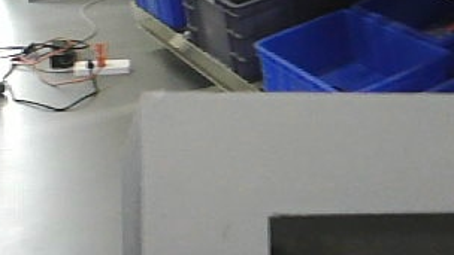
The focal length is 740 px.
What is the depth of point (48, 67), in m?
2.86
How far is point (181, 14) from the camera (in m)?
2.53
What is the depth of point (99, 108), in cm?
254.2
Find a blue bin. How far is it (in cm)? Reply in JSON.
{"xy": [342, 51], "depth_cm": 213.9}
